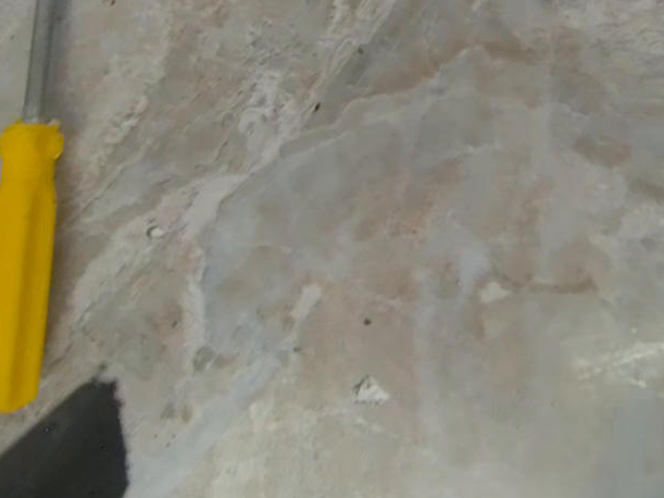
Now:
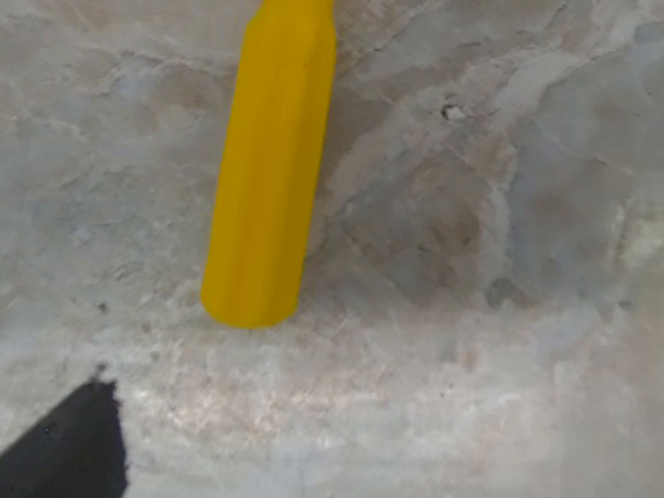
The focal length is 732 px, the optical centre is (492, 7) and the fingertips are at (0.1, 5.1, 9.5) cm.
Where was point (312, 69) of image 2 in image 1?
[31, 222]
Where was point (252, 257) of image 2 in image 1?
out of view
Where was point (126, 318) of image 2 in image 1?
out of view
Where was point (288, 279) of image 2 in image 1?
[24, 377]
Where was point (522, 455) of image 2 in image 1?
[233, 480]
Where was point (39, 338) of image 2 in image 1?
out of view
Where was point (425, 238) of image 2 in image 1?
[144, 328]
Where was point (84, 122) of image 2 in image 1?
out of view
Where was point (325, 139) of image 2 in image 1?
[53, 270]
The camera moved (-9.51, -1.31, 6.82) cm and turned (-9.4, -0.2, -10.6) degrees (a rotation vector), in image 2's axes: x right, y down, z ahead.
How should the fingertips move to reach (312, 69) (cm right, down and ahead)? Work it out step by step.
Match in image 1: (31, 222)
Lens distortion: small
With the camera's turn undone = (31, 222) rotated by (9.4, 0.2, 10.6) degrees = (26, 12)
Shift in x = 26 - 312 = -286 px
Pixels from centre = 26 - 492 = -466 px
Depth = (focal length · move right - pixels from centre · move ahead) / shift = (732 · (-9.51) - (-466) · 6.82) / (-286) = (-6961.32 - (-3178.12)) / (-286) = -3783.2 / (-286) = 13.2 cm
Right of the camera = (x - centre x) · depth / focal length = (312 - 492) · 13.2 / 732 = -3.2 cm
Down from the camera = (y - centre y) · depth / focal length = (69 - 7) · 13.2 / 732 = 1.1 cm
From the fingertips = (right, down, depth) - fingertips = (-3.2, 1.1, 13.2) - (0.1, 5.1, 9.5) = (-3.3, -4.0, 3.7) cm
Is that point where the fingertips would close? no
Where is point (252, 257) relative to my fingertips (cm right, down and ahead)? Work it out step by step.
Match in image 1: out of view, so can't triangulate
Depth ≈ 12.8 cm
Right of the camera ≈ -4.2 cm
Down from the camera ≈ 4.1 cm
From the fingertips = (right, down, depth) - fingertips = (-4.2, 4.1, 12.8) - (0.1, 5.1, 9.5) = (-4.3, -1.0, 3.3) cm
Is that point where the fingertips would close? no
